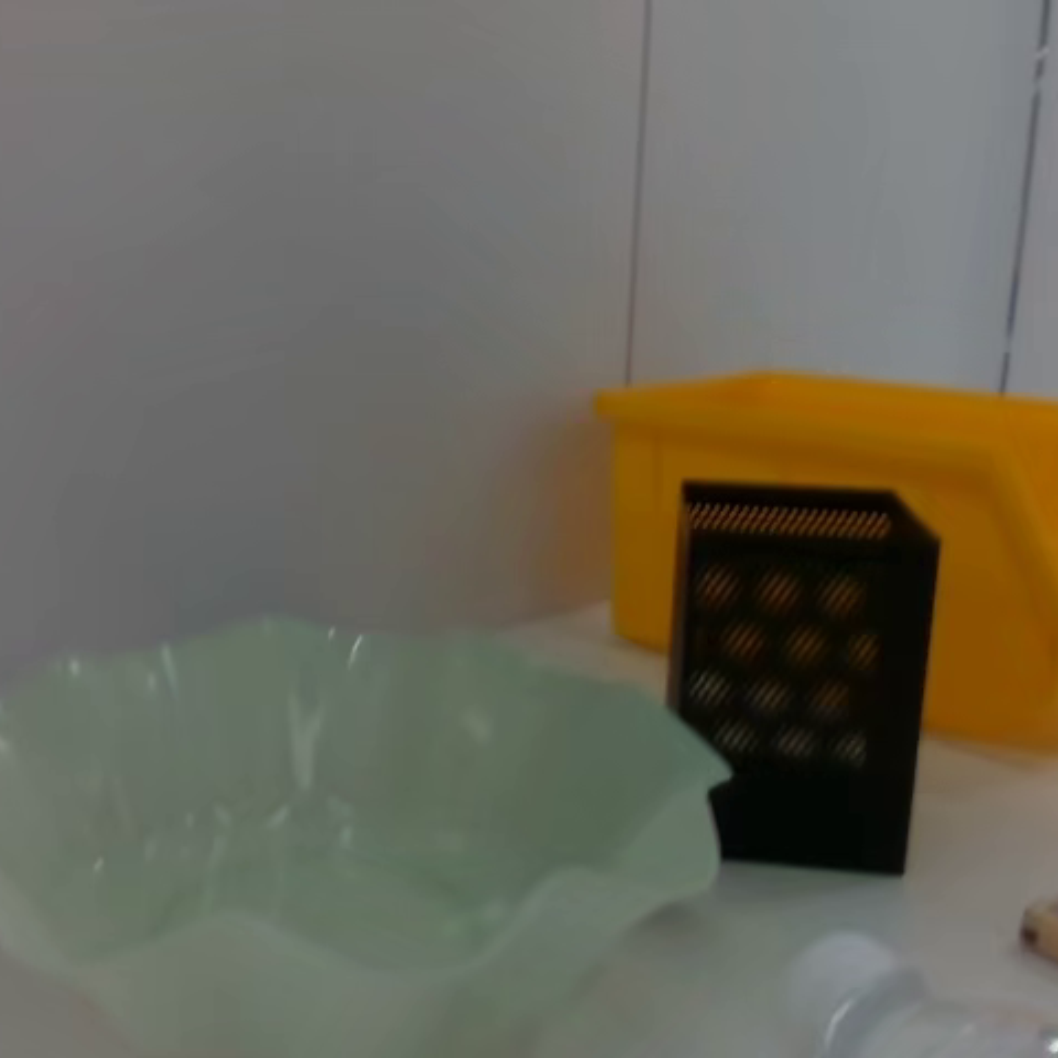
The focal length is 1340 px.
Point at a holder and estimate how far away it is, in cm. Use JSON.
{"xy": [805, 673], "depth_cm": 40.9}
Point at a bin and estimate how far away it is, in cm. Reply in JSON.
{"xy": [801, 437], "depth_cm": 54.0}
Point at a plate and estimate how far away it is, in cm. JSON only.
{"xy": [294, 838], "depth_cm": 42.7}
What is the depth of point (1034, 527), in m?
0.479
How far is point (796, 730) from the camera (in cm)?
41.3
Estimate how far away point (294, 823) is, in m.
0.435
